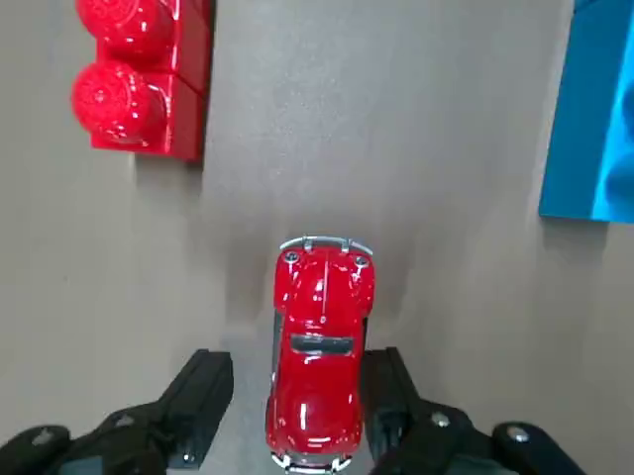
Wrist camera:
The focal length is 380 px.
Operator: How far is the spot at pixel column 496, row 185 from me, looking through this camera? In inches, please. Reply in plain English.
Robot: The spot at pixel column 496, row 185 sits 7.3 in from the camera.
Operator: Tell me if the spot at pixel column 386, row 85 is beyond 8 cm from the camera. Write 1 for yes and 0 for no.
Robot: 1
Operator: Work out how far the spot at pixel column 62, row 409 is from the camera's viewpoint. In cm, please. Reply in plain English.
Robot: The camera is separated from the spot at pixel column 62, row 409 by 19.6 cm.
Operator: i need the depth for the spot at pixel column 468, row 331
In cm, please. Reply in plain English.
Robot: The range from the camera to the spot at pixel column 468, row 331 is 19.5 cm.
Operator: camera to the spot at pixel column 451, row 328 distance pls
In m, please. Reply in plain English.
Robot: From where the picture was taken, the spot at pixel column 451, row 328 is about 0.195 m away.
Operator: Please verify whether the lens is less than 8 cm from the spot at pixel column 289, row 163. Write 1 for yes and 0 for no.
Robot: 0
